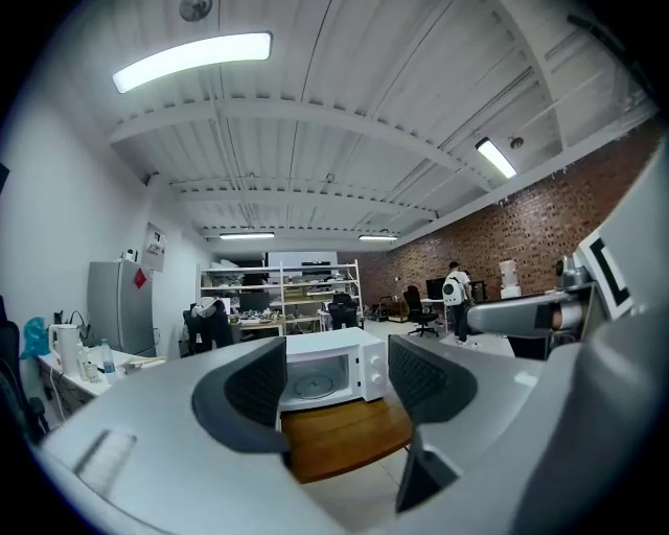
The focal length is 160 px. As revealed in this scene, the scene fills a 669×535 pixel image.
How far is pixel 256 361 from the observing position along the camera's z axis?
0.06 m

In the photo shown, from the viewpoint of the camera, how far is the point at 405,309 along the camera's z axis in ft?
14.00

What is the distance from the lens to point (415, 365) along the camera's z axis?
6.4 cm

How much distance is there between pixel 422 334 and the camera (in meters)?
3.05
